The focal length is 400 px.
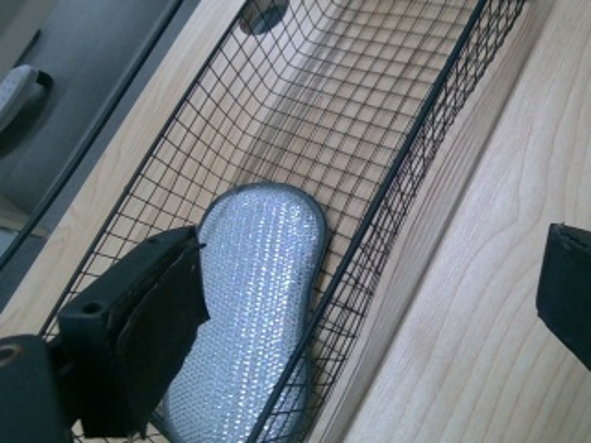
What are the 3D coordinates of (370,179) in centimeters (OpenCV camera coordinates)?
(5.0, -2.8, 26.3)

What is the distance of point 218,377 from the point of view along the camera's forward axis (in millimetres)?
241

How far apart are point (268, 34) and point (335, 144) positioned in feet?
0.449

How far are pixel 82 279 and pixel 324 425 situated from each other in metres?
0.232

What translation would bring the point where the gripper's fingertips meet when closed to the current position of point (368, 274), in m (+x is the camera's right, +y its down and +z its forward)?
(0.027, 0.025, 0.132)

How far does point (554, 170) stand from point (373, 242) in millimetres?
111

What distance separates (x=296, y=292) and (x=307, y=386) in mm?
54

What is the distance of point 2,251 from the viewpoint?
49.52 inches

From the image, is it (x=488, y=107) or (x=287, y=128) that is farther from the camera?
(x=287, y=128)

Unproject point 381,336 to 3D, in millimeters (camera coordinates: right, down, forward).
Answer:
(50, 67, 230)

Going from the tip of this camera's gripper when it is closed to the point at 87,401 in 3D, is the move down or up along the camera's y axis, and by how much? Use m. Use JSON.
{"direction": "down", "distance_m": 0.021}

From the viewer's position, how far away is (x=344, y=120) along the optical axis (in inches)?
11.33

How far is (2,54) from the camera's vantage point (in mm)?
1049

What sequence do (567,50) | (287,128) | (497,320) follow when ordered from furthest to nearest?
1. (287,128)
2. (567,50)
3. (497,320)

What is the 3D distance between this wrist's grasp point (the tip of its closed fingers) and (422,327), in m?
0.132

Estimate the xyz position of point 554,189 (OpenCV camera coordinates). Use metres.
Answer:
(0.145, -0.018, 0.213)

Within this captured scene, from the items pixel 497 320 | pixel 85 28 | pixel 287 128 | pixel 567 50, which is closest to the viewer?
pixel 497 320

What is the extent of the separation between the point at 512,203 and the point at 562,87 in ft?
0.262

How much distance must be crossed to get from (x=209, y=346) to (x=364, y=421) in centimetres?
10.2

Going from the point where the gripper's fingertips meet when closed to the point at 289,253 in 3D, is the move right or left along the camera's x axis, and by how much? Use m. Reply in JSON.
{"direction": "left", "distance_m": 0.022}

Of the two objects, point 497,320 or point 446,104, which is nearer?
point 497,320

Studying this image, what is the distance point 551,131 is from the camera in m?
0.223

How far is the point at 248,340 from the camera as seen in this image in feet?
0.798

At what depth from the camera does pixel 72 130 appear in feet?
4.681

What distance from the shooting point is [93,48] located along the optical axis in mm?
1514

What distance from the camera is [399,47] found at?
287 mm

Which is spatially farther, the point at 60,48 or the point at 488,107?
the point at 60,48
